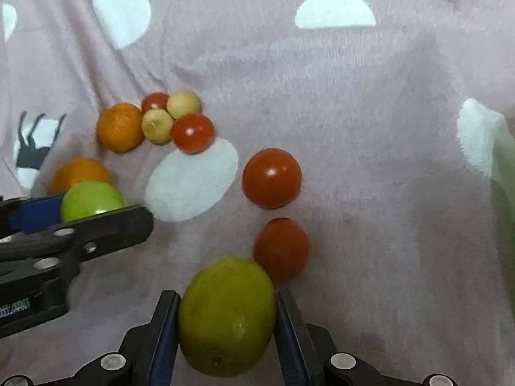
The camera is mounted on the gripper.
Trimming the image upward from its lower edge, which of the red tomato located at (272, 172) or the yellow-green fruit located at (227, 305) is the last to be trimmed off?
the red tomato
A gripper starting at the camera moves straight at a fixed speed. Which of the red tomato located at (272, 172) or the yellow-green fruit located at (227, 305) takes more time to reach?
the red tomato
